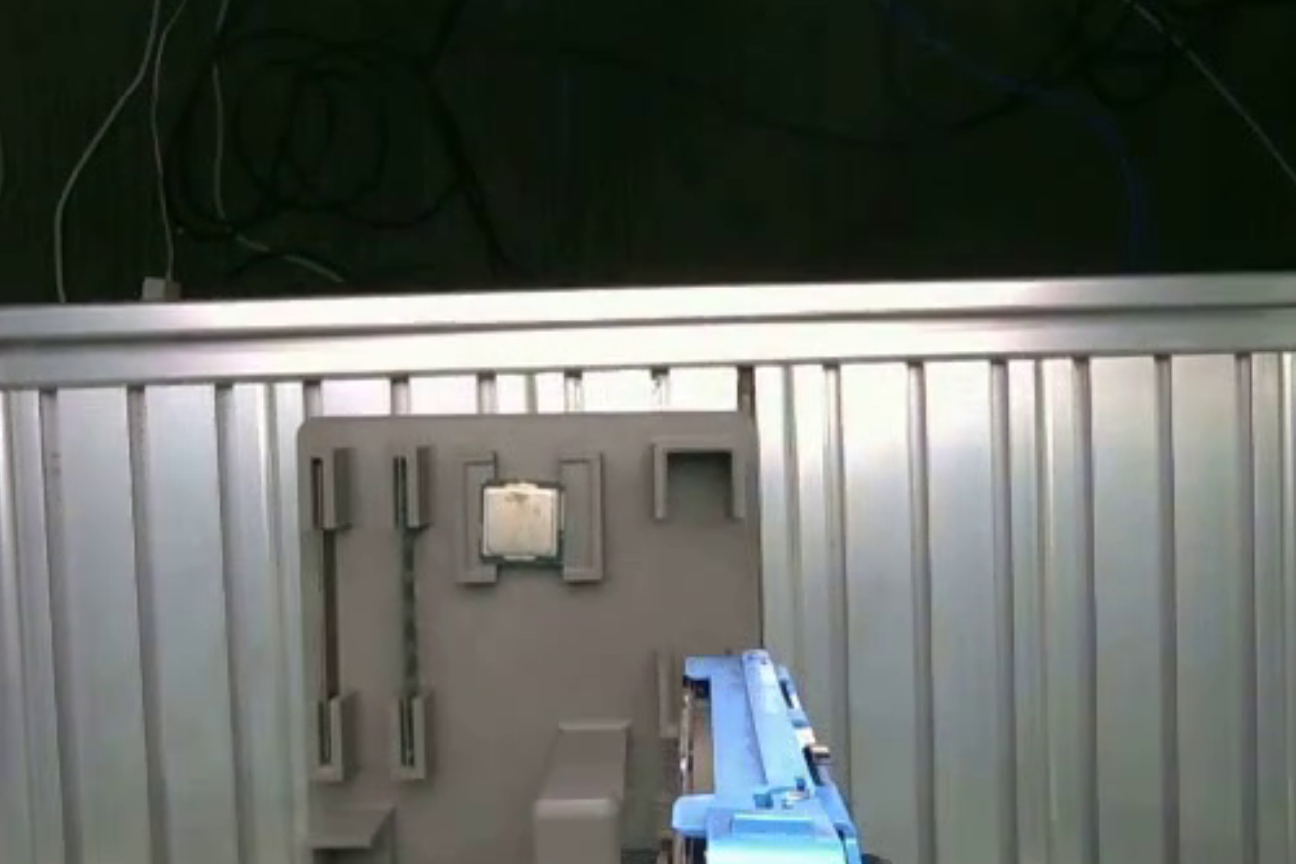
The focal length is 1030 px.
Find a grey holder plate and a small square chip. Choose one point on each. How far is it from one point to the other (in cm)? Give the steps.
Grey holder plate: pixel (526, 697), depth ≈ 46.9 cm
Small square chip: pixel (518, 523), depth ≈ 45.4 cm
Gap across the image ≈ 8.0 cm
Depth gap = 46.9 − 45.4 = 1.5 cm
Distance = √(gap across the image² + depth gap²) = √(8.0² + 1.5²) = 8.1 cm
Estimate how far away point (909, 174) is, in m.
1.323
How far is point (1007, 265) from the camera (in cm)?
133.4
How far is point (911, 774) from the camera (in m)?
0.488
